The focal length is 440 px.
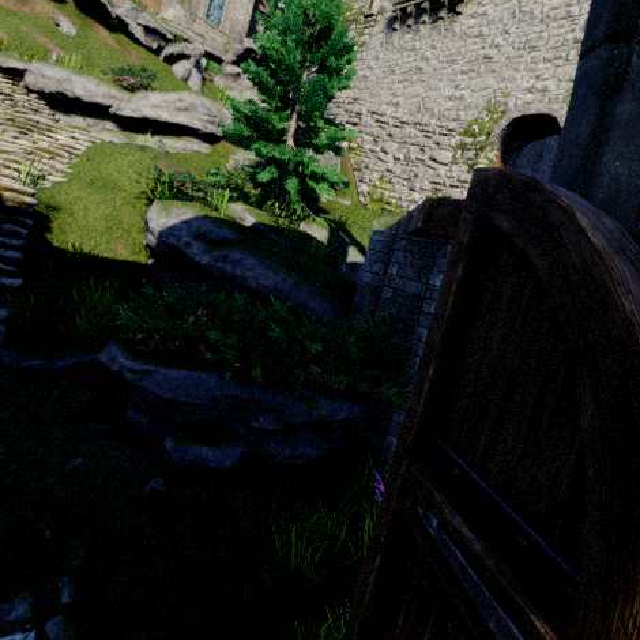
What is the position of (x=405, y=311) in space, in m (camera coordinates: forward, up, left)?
(6.21, 0.14, -1.24)

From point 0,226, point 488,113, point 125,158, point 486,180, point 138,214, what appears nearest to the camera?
point 486,180

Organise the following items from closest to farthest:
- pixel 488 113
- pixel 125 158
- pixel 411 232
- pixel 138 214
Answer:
pixel 411 232 < pixel 138 214 < pixel 125 158 < pixel 488 113

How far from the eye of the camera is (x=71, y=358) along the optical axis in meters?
6.85

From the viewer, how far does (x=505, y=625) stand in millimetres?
1234

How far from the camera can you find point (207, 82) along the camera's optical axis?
3025cm

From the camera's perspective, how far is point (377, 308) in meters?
7.06

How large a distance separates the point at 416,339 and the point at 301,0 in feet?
37.0

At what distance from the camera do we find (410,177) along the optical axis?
60.0ft

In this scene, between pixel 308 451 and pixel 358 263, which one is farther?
pixel 358 263

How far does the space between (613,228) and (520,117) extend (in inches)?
681

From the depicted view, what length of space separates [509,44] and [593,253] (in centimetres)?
1939

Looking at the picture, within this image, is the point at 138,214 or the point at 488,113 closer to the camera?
the point at 138,214

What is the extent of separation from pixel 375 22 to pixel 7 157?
1855 cm

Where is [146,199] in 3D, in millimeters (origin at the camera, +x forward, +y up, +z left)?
(11601, 3192, 4516)

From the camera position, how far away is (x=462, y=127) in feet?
56.5

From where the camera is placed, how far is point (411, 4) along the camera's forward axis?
19.2 metres

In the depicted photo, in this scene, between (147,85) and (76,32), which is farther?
(76,32)

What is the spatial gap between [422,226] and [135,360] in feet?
13.0

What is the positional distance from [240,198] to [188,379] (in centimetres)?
751

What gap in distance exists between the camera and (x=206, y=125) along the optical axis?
16.6 metres

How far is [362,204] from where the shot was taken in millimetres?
19267

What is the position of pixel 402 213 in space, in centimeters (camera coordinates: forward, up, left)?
(1801, 455, -353)
